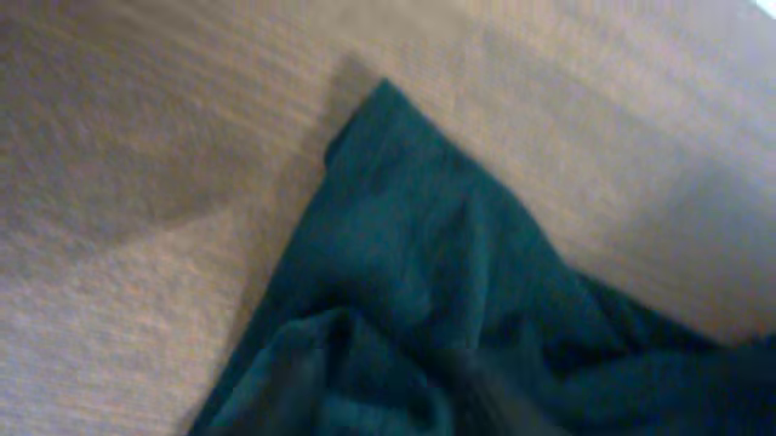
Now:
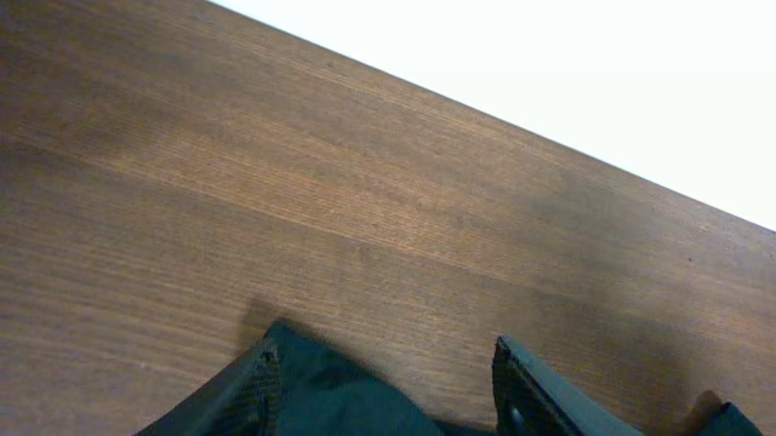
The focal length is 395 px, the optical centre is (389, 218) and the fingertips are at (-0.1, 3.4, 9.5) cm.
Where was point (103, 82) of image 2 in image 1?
out of view
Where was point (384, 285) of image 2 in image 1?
[509, 84]
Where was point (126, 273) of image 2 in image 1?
out of view
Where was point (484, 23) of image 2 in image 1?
out of view
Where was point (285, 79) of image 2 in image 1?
out of view
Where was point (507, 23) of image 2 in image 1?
out of view
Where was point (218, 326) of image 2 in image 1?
[303, 79]
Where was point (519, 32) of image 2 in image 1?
out of view
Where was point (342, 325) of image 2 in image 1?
[455, 123]
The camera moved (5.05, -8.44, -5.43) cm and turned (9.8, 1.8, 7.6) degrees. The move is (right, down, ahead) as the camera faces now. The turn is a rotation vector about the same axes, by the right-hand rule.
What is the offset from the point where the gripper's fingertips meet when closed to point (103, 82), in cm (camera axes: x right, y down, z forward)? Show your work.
In image 1: out of view, so can't triangulate
Estimated depth ≈ 24.2 cm
Right of the camera ≈ -17.7 cm
Down from the camera ≈ -8.5 cm
From the fingertips = (right, down, depth) − fingertips = (-17.7, -8.5, 24.2) − (-0.1, 3.4, 9.5) = (-17.6, -11.9, 14.7) cm
Between the fingers? no
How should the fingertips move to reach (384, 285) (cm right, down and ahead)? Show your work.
In image 1: (509, 84)
Lens distortion: small
Corrected for the turn = (509, 84) rotated by (-9.8, -1.8, -7.6) degrees = (477, 144)
Shift in y = 144 − 285 = -141 px
Pixels from centre = 144 − 218 = -74 px
Depth = (focal length × move down − pixels from centre × move ahead) / shift = (395 × (-8.44) − (-74) × (-5.43)) / (-141) = (-3333.8 − 401.82) / (-141) = -3735.62 / (-141) = 26.5 cm
Right of the camera = (x − centre x) × depth / focal length = (384 − 389) × 26.5 / 395 = -0.3 cm
Down from the camera = (y − centre y) × depth / focal length = (285 − 218) × 26.5 / 395 = 4.5 cm
From the fingertips = (right, down, depth) − fingertips = (-0.3, 4.5, 26.5) − (-0.1, 3.4, 9.5) = (-0.2, 1.1, 17.0) cm
Between the fingers? no
